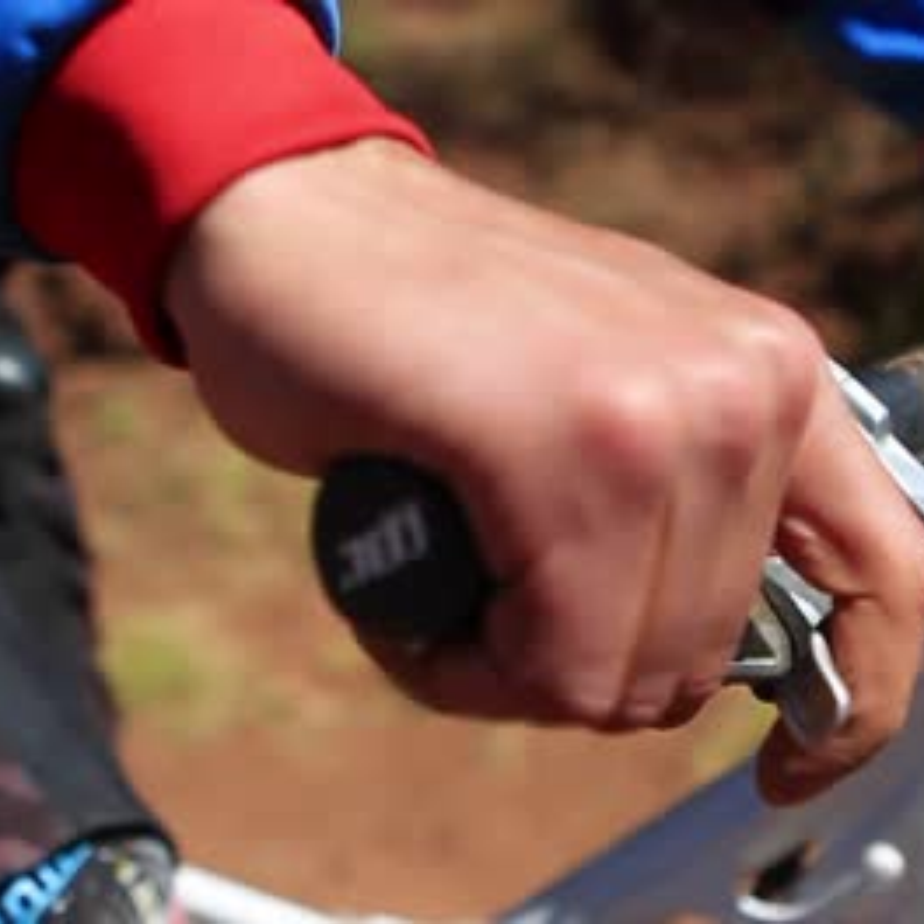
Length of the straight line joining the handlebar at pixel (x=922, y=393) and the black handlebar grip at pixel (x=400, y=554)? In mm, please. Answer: 241
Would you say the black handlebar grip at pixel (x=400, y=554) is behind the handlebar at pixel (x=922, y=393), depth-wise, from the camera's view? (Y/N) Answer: N
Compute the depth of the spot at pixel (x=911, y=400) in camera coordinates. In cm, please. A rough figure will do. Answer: 78
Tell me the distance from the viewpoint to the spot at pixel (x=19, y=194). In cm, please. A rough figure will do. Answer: 68
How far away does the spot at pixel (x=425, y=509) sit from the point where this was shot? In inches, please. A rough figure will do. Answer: 23
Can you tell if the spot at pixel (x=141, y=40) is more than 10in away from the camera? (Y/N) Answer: Y
